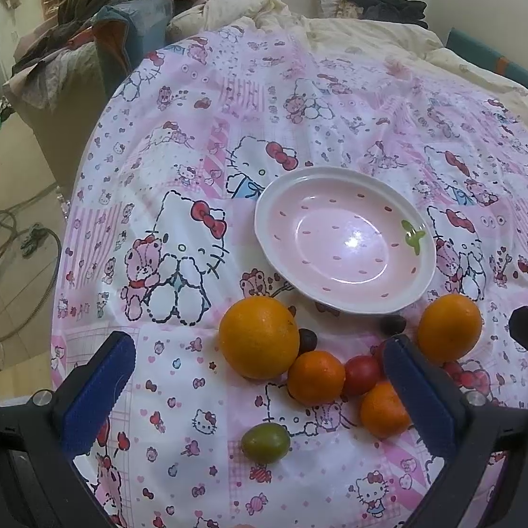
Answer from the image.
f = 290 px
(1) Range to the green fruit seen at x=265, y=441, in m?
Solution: 0.159 metres
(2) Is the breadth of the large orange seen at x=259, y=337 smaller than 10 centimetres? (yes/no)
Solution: yes
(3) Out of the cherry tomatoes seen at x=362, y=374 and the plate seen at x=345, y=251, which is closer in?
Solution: the cherry tomatoes
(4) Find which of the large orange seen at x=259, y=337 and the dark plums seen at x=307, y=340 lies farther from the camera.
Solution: the dark plums
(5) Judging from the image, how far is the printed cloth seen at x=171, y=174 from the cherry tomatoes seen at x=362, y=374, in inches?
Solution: 10.6 inches
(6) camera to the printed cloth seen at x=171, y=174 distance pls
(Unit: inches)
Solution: 11.9 inches
